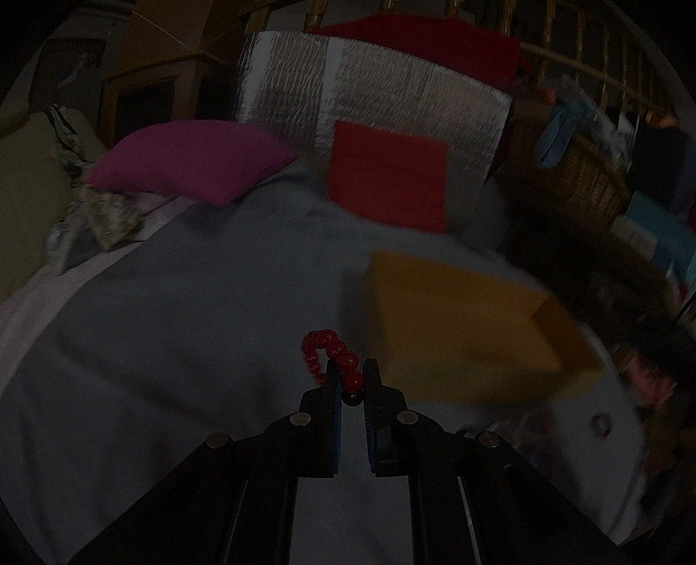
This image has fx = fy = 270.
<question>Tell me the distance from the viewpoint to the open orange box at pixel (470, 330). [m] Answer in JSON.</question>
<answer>{"result_m": 0.354}</answer>
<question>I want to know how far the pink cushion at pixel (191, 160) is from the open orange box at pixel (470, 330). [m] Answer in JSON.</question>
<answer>{"result_m": 0.503}</answer>
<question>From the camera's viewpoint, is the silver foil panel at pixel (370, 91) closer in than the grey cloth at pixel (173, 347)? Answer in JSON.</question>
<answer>{"result": false}</answer>
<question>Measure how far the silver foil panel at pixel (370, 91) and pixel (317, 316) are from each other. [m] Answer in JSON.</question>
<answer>{"result_m": 0.845}</answer>
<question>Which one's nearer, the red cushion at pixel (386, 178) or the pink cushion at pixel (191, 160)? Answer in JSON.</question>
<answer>{"result": "pink cushion"}</answer>
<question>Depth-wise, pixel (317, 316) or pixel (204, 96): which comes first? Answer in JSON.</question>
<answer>{"result": "pixel (317, 316)"}</answer>
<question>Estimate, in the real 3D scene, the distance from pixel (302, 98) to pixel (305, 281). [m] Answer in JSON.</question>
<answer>{"result_m": 0.760}</answer>
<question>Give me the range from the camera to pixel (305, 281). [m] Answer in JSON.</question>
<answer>{"result_m": 0.373}</answer>
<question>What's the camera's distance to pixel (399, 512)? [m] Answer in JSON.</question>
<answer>{"result_m": 0.151}</answer>
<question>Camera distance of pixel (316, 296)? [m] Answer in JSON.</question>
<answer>{"result_m": 0.351}</answer>
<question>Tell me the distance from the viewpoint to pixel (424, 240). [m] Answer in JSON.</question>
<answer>{"result_m": 0.642}</answer>
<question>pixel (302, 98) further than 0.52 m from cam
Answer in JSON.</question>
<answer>{"result": true}</answer>
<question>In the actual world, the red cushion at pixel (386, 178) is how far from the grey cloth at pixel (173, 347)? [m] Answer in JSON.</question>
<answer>{"result_m": 0.750}</answer>
